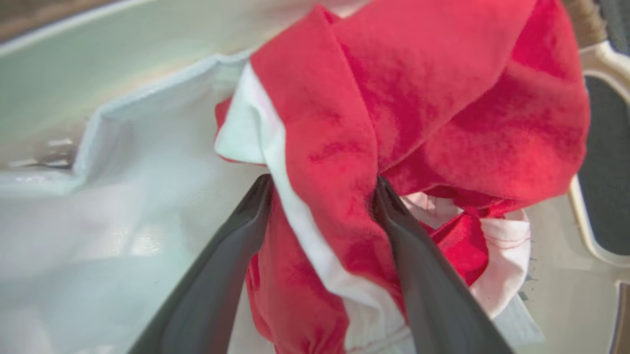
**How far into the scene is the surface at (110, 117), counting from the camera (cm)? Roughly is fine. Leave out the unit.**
7

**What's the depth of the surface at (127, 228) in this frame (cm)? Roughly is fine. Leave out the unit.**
11

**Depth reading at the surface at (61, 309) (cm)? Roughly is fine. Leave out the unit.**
10

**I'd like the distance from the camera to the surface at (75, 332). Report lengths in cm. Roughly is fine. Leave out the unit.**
10

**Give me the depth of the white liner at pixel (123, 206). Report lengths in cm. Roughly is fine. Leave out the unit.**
11

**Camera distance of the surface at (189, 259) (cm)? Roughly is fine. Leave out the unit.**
13

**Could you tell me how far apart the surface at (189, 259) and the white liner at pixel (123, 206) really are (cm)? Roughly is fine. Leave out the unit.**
4

